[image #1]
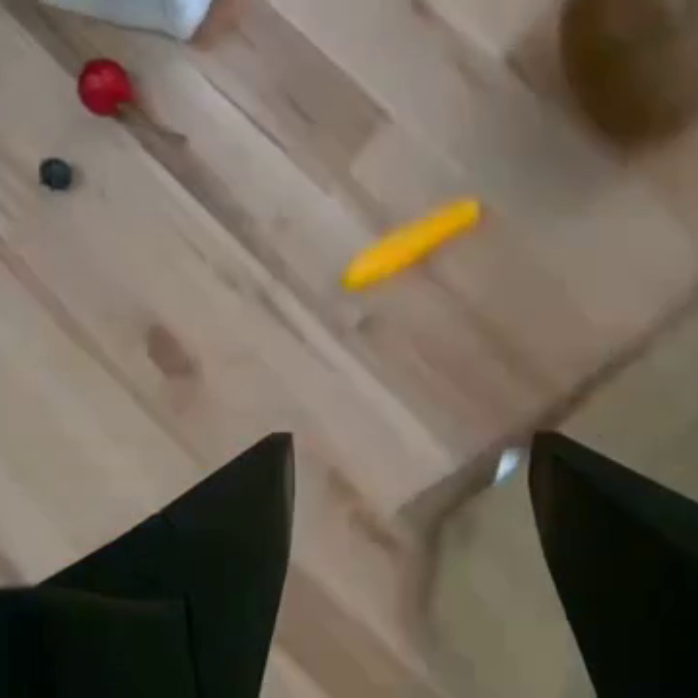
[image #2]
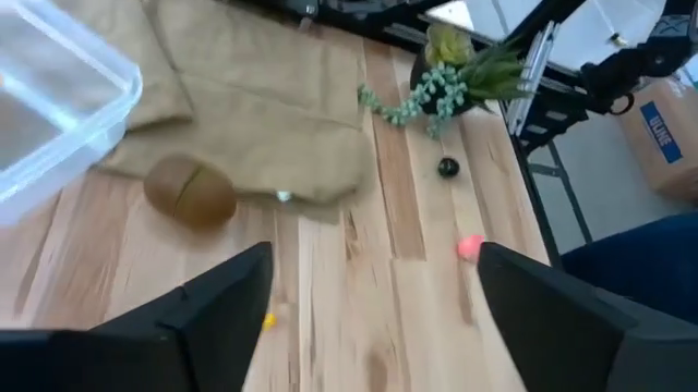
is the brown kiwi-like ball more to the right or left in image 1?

Right.

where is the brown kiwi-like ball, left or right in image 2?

Left.

